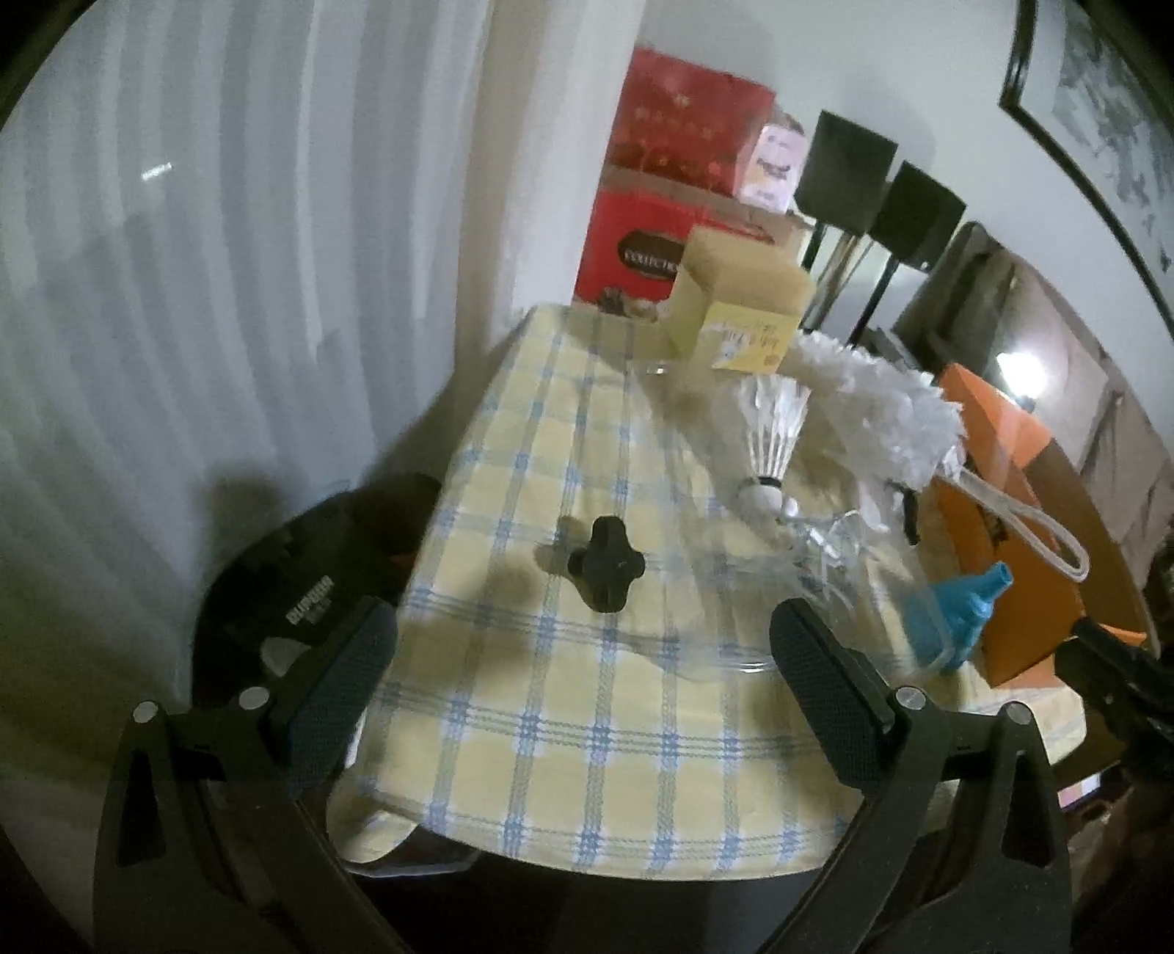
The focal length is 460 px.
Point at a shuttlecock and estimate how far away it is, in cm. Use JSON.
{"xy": [760, 412], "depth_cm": 25.3}
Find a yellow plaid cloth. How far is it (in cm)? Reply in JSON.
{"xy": [532, 733], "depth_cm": 15.9}
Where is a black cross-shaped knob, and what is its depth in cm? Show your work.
Position in the image: (605, 564)
Endpoints: (584, 598), (627, 539)
Size in pixels = sqrt((627 - 584)^2 + (598 - 539)^2) = 73 px
Physical size: about 3.4 cm
Depth = focal length * physical size / size in pixels = 460 * 3.4 / 73 = 21.4 cm
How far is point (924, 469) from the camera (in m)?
0.23
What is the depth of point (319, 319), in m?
0.29
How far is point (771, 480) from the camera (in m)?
0.25
